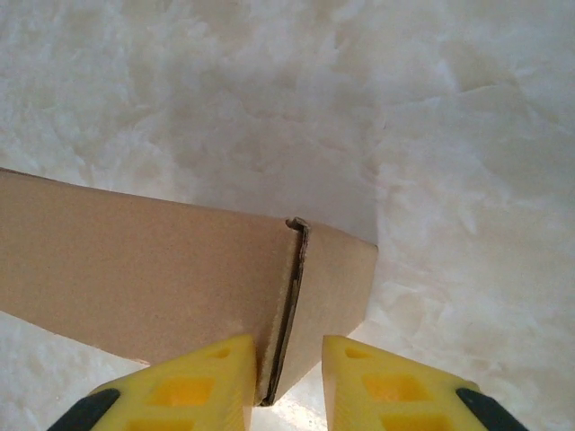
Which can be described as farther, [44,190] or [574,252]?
[574,252]

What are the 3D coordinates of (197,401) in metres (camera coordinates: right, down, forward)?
(-0.018, 0.037, 0.071)

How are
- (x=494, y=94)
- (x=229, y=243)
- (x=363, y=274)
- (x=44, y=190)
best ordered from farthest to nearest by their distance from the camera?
(x=494, y=94) → (x=363, y=274) → (x=44, y=190) → (x=229, y=243)

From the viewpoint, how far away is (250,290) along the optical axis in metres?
0.095

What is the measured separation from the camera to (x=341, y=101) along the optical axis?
10.04 inches

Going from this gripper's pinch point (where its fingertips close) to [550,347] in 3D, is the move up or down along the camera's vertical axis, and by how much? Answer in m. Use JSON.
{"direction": "down", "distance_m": 0.037}

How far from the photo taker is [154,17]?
332 millimetres

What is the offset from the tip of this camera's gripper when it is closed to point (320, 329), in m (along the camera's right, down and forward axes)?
(0.011, 0.003, 0.028)

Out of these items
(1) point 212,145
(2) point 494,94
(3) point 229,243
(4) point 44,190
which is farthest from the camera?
(1) point 212,145

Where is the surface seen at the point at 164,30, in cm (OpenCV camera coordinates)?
(-11.4, -17.6, 32.5)

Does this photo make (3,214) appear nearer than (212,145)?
Yes

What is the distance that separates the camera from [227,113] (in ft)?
0.949

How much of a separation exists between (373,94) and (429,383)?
0.219m

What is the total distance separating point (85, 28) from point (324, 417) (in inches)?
16.83

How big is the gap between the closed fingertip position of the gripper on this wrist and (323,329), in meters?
0.036

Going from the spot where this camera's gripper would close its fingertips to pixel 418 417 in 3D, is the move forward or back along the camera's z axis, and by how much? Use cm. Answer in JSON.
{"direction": "back", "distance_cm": 3.6}

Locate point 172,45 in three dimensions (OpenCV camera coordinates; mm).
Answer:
(-104, -158, 319)

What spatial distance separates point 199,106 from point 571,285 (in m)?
0.288

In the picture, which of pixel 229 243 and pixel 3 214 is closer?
pixel 229 243

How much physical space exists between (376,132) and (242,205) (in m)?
0.113

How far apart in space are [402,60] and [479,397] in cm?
23.4

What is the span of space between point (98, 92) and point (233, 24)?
156 millimetres

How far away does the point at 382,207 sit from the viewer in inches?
9.31

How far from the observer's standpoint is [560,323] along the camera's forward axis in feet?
0.638

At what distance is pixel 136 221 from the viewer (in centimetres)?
11.2

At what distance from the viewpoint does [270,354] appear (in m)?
0.090

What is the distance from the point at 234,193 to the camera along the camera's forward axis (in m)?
0.278
